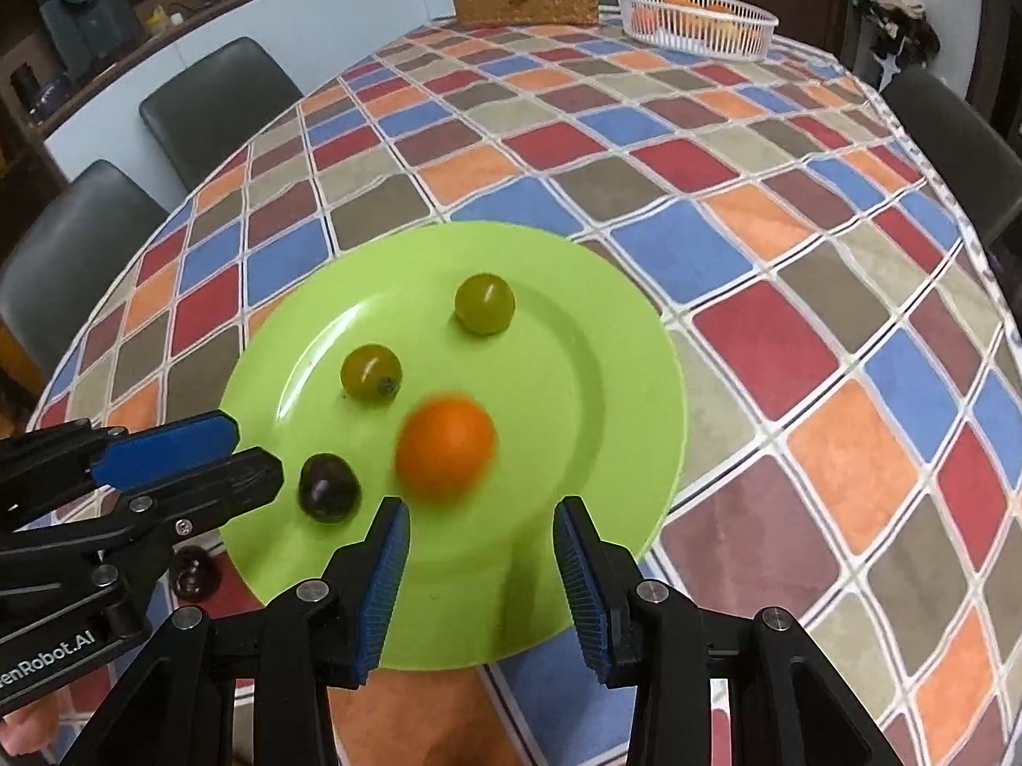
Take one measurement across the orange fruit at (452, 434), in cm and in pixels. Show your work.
Real span: about 4.2 cm
Edge pixels: (417, 497), (472, 400)
Span in the image = sqrt((472 - 417)^2 + (497 - 400)^2) = 112 px
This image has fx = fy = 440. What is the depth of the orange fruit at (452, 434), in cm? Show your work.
Distance from the camera = focal length * real span / span in the image = 440 * 4.2 / 112 = 16.5 cm
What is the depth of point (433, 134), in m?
0.35
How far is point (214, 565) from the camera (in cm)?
16.8
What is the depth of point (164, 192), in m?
0.73
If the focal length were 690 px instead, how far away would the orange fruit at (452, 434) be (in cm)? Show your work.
Distance from the camera = focal length * real span / span in the image = 690 * 4.2 / 112 = 25.9 cm
